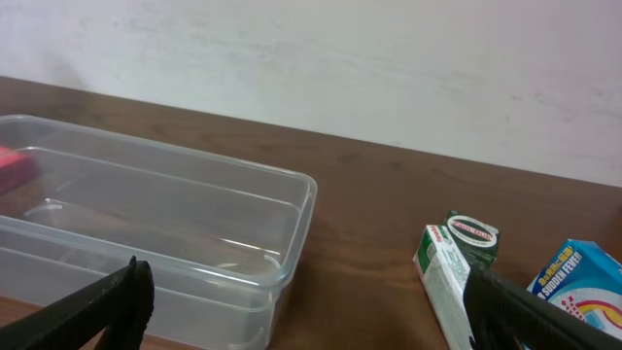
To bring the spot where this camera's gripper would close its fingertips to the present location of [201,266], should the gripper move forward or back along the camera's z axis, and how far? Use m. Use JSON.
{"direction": "forward", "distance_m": 0.100}

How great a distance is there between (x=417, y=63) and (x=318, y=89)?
0.18 m

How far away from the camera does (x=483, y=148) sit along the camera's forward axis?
586mm

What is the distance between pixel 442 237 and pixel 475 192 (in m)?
0.24

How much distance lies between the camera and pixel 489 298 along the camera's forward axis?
0.274ft

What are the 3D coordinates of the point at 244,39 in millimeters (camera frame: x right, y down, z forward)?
(-112, -236, 552)

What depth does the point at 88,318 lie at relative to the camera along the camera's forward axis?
0.07 metres

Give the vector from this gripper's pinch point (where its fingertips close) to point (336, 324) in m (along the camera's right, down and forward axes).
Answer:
(0.025, 0.096, 0.178)

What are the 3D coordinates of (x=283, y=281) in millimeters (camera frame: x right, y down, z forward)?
(-15, 67, 196)

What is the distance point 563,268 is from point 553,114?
402 millimetres

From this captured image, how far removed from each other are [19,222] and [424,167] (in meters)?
0.53

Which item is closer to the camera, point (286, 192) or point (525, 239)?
point (286, 192)

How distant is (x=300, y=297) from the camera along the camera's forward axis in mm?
290

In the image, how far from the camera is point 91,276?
219 millimetres

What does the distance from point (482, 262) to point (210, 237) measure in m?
0.30

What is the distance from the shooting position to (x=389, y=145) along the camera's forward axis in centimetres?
61.1

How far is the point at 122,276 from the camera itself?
0.266ft

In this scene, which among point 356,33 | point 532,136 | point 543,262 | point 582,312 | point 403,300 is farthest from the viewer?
point 532,136

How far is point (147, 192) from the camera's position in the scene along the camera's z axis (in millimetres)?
331

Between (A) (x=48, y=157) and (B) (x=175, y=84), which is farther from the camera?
(B) (x=175, y=84)

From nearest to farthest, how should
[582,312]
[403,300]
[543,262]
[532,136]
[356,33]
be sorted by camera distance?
[582,312] → [403,300] → [543,262] → [356,33] → [532,136]

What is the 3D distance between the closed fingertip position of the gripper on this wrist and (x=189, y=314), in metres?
0.16

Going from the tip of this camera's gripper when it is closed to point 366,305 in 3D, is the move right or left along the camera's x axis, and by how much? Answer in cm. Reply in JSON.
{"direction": "right", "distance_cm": 5.5}

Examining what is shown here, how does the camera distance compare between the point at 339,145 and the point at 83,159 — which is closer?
the point at 83,159

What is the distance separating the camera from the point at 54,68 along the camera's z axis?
2.075ft

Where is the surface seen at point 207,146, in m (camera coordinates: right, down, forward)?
(-0.162, -0.044, 0.508)

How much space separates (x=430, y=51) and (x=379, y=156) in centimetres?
19.2
